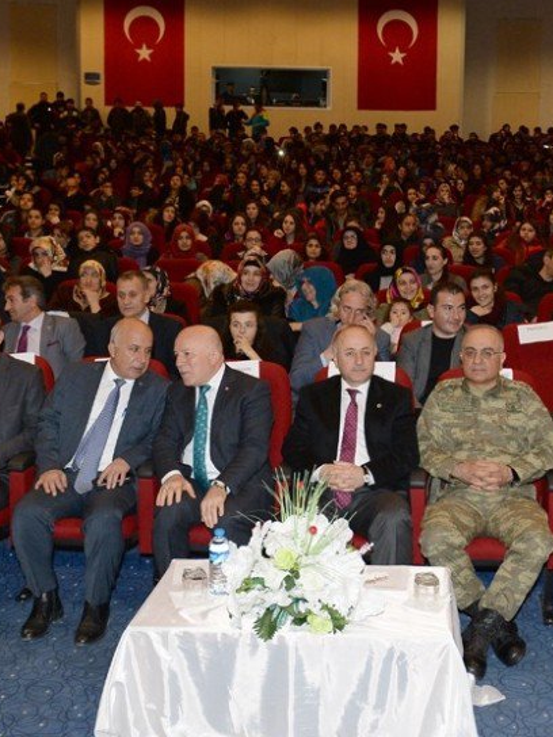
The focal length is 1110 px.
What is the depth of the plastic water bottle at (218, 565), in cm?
338.5
